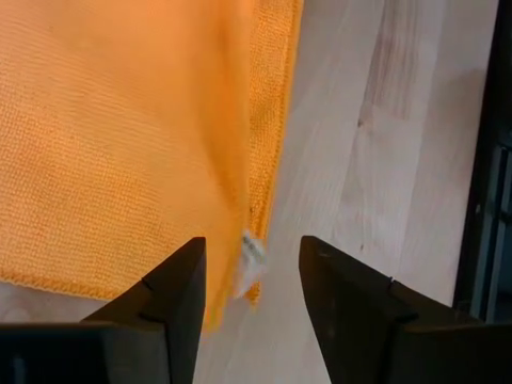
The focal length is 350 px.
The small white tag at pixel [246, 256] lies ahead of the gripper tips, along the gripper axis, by 4.8 cm.
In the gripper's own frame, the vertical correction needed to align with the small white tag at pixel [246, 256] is 2.8 cm down.
